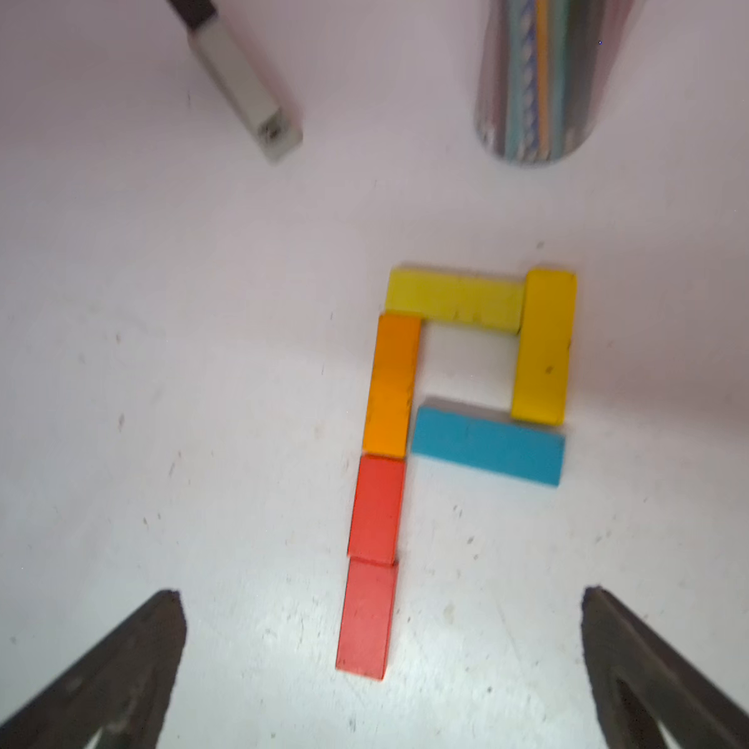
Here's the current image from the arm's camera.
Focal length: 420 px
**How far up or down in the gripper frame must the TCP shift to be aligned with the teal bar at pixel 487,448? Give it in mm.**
For the arm to point straight at the teal bar at pixel 487,448, its up/down shift in the gripper frame is 67 mm down.

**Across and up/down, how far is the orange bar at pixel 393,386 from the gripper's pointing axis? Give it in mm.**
Go 1 mm to the left and 43 mm down.

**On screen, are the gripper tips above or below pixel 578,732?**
In the picture, the gripper tips are above pixel 578,732.

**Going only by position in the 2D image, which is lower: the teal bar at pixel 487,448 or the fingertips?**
The fingertips are lower in the 2D image.

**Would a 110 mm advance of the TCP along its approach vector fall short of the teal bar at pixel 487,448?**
yes

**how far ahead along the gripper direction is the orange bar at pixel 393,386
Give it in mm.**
Around 182 mm forward.

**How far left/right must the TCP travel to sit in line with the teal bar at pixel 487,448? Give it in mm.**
My estimate is 57 mm to the right.

